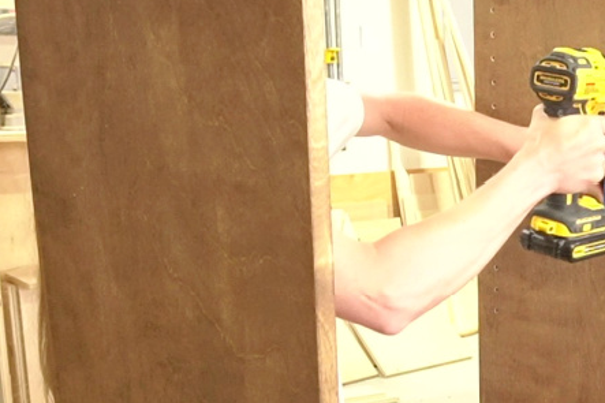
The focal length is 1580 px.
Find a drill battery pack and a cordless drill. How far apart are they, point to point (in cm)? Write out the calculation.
Drill battery pack: pixel (572, 243), depth ≈ 146.5 cm
Cordless drill: pixel (561, 100), depth ≈ 145.8 cm
Gap in the image plane ≈ 13.3 cm
Depth gap = 146.5 − 145.8 = 0.7 cm
Straight-line distance = √(gap in the image plane² + depth gap²) = √(13.3² + 0.7²) = 13.3 cm
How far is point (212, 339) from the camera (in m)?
1.16
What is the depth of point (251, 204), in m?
1.11
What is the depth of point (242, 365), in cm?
114.2
